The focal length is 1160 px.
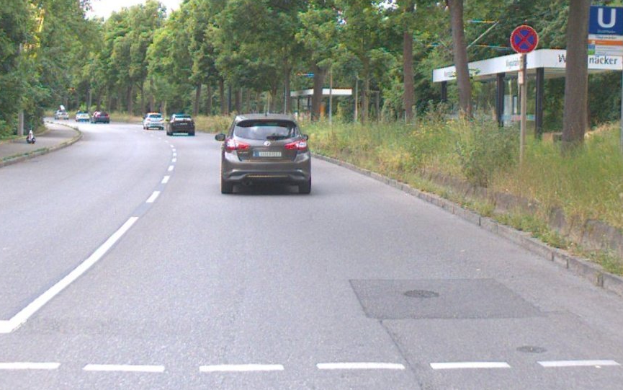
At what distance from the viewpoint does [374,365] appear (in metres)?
7.43

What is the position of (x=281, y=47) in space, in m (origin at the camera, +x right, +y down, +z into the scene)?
(-1.54, -7.18, 58.97)

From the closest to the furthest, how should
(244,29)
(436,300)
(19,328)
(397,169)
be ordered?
(19,328), (436,300), (397,169), (244,29)

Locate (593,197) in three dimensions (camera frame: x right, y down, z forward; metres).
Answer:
(3.26, 0.02, 13.50)

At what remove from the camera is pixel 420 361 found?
7.58m

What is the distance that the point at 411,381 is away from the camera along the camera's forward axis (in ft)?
22.9

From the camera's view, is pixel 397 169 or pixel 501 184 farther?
pixel 397 169

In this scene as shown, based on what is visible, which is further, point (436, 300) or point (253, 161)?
point (253, 161)

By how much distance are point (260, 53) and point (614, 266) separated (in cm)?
5323

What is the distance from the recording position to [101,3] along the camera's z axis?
230 ft

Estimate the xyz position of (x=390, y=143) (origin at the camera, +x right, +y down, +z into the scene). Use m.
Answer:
(1.99, -1.24, 29.27)

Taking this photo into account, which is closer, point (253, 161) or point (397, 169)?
point (253, 161)

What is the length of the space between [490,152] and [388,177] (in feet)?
25.3

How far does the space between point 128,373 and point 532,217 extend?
8217mm

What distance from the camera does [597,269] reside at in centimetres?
1123

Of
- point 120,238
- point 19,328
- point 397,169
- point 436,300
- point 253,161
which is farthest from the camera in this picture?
point 397,169

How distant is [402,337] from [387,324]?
1.50 ft

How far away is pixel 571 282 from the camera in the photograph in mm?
11138

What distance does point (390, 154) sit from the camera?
28.9 metres

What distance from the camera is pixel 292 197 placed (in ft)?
73.3

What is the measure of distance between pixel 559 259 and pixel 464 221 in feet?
16.2

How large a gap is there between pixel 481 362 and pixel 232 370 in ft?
5.29

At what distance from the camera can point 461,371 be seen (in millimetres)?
7260
